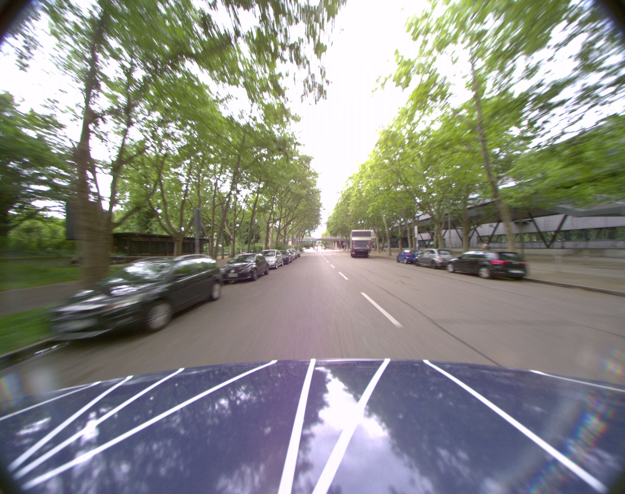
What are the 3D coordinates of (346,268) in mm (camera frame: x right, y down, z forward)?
(2501, 1414, 16631)

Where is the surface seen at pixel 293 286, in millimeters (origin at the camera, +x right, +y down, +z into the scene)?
(-867, 1617, 9527)

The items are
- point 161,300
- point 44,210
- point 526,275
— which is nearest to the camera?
point 161,300

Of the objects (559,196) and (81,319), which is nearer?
(81,319)

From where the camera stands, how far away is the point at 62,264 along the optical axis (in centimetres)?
1682

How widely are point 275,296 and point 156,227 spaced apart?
38.1m

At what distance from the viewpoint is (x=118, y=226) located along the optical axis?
1442cm

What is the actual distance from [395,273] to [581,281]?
7.74 meters

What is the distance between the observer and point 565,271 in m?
12.4

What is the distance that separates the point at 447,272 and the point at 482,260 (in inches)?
127

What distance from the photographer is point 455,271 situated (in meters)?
12.7

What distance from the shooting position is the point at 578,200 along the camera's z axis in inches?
697

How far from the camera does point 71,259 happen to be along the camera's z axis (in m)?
17.4

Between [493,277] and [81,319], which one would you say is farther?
[493,277]

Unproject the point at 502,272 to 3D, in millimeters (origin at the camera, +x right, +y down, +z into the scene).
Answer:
(8578, 1038, 9956)

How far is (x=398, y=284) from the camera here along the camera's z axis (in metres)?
9.35

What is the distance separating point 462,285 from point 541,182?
57.5ft

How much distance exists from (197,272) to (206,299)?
846 mm

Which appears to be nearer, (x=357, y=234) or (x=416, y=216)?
(x=357, y=234)

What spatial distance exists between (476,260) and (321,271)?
28.4ft

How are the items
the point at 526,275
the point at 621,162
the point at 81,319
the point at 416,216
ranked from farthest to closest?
the point at 416,216, the point at 621,162, the point at 526,275, the point at 81,319

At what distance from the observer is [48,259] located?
16.0 metres

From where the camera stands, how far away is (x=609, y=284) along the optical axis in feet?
29.0
